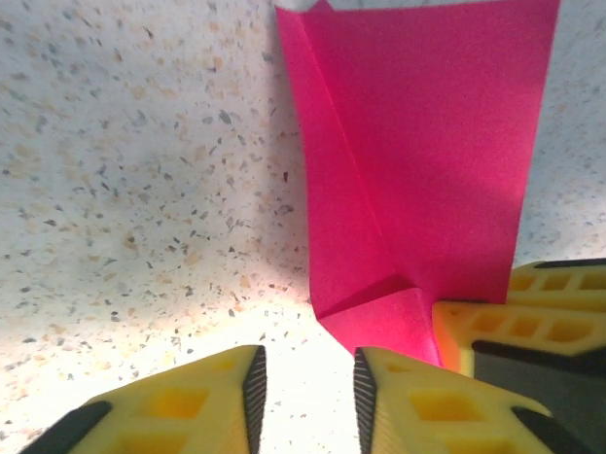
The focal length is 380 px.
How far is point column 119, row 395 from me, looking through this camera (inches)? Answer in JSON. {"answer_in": 2.6}
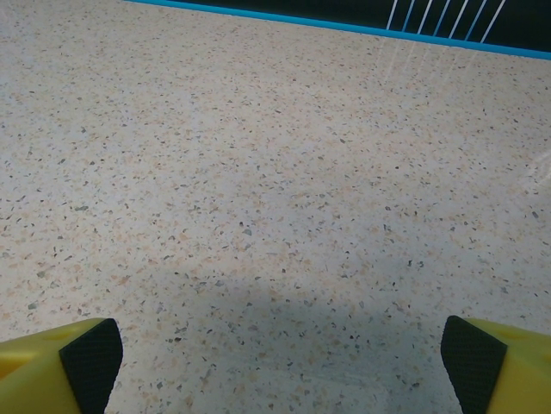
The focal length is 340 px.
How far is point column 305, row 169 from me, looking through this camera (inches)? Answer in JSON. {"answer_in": 9.1}
